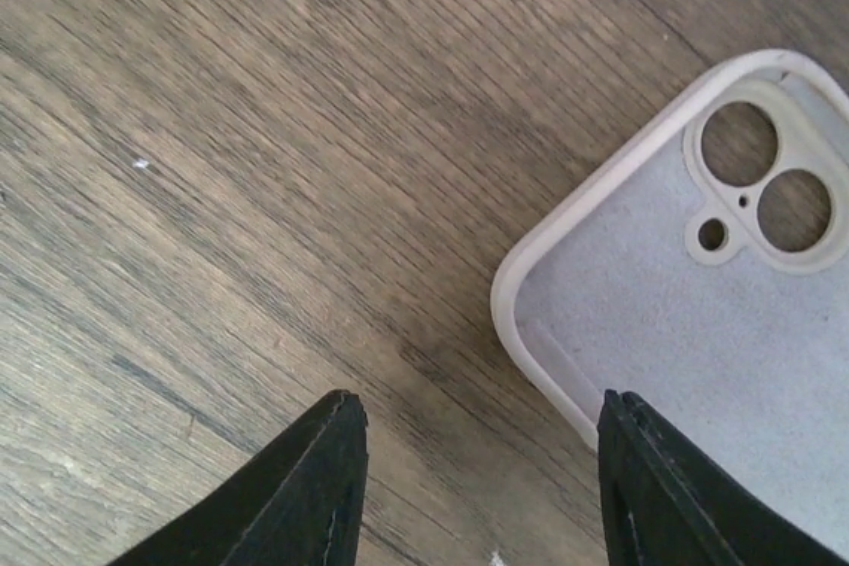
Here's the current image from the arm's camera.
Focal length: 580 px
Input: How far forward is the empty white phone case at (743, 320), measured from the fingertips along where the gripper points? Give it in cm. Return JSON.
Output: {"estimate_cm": 2.2}
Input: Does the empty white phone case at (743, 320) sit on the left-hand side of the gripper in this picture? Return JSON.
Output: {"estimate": false}
